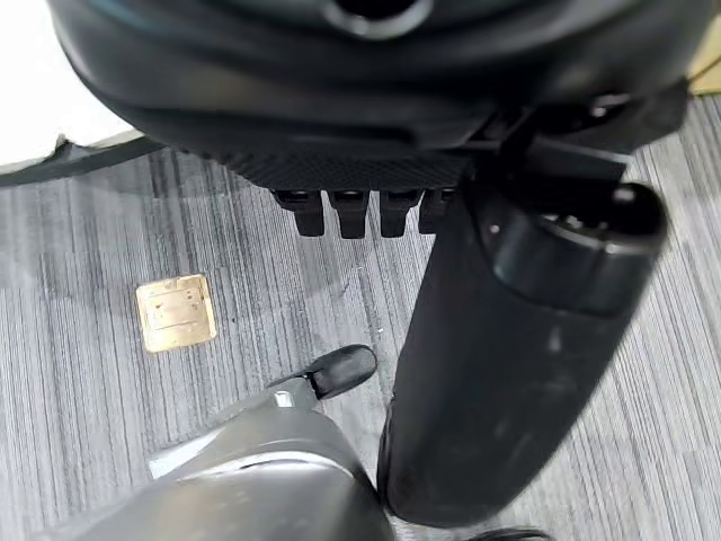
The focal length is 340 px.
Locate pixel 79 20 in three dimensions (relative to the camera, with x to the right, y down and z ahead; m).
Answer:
(-0.033, -0.029, 0.037)

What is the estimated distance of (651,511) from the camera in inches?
23.17

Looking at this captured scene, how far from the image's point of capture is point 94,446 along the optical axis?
56.0 centimetres

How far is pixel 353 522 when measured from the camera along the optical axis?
91 mm

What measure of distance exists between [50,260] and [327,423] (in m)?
0.704

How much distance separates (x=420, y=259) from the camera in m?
0.617

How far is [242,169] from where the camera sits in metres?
0.061

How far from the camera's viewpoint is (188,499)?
0.073 meters

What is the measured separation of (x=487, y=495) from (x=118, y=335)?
0.694 m

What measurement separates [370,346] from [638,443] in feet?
1.644

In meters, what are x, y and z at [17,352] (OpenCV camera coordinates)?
(-0.612, 0.114, 0.570)

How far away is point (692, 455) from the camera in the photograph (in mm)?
602

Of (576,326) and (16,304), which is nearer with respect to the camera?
(576,326)

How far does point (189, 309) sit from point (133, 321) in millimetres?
96

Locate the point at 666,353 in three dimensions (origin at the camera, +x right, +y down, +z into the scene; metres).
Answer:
(0.522, 0.124, 0.620)

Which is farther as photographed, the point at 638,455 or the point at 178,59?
the point at 638,455

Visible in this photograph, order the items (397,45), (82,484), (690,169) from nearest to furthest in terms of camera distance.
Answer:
(397,45) → (82,484) → (690,169)

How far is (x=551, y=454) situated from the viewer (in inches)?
2.40

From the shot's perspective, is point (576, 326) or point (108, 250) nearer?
point (576, 326)

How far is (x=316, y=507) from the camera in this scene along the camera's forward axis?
0.087 meters

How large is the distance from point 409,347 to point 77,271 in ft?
2.444

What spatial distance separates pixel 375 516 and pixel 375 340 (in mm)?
491

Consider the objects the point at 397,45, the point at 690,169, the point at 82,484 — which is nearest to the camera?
the point at 397,45
